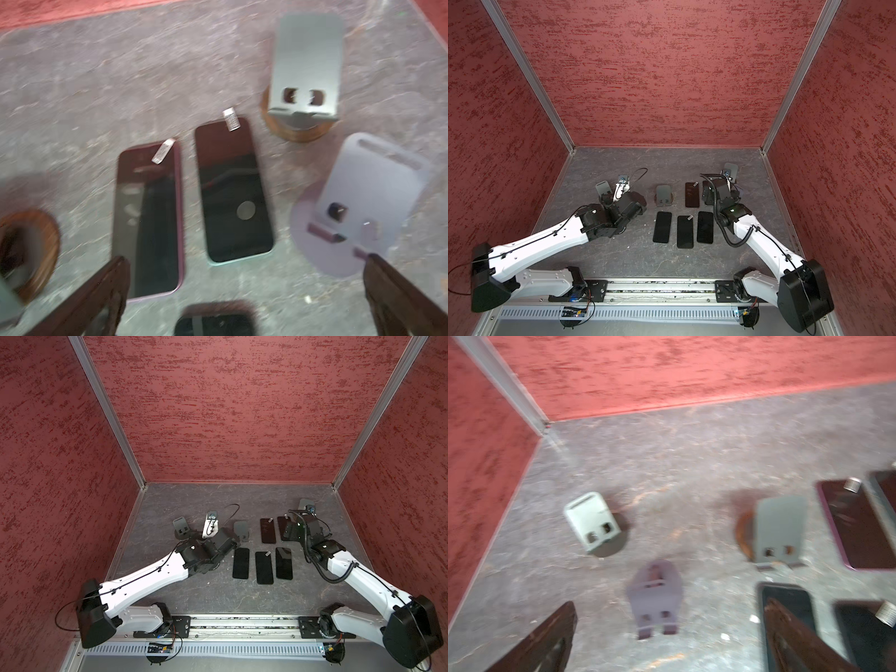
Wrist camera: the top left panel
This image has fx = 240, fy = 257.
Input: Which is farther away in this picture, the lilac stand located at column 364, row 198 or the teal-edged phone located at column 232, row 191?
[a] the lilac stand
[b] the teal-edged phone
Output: b
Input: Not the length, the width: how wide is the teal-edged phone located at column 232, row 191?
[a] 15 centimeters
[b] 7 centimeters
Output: b
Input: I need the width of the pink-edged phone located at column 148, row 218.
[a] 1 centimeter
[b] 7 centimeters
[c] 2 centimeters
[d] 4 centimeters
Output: b
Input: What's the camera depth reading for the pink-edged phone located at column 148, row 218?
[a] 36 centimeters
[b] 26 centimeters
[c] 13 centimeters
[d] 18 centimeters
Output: b
